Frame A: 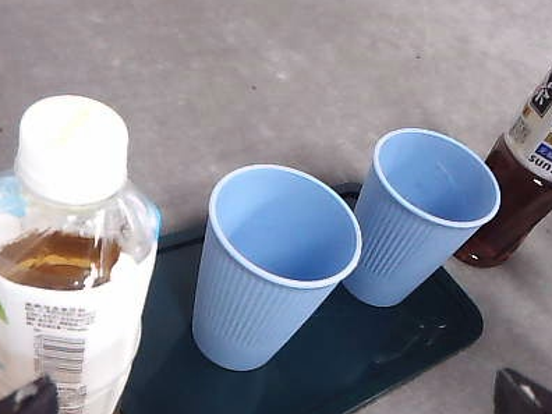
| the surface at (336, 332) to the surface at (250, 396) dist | 0.08 metres |
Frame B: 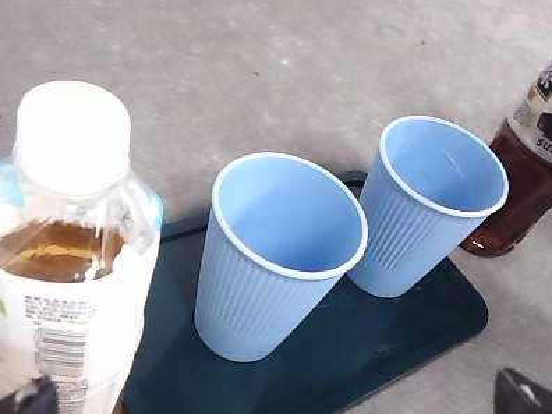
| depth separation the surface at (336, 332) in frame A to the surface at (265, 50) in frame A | 0.21 metres |
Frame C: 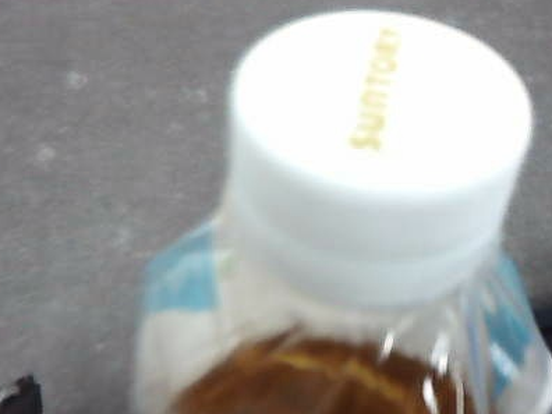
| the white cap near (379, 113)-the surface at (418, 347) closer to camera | the surface at (418, 347) |
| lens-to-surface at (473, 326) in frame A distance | 0.46 metres |
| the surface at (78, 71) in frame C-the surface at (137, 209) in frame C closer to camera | the surface at (137, 209) in frame C |
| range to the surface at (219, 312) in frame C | 0.12 metres |
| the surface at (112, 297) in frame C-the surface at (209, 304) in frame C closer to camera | the surface at (209, 304) in frame C |
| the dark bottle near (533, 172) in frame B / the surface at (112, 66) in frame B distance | 0.33 metres |
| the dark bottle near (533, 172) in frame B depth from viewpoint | 0.44 metres |
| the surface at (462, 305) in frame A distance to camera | 0.47 metres |
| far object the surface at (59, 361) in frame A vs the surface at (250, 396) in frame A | the surface at (250, 396) in frame A |
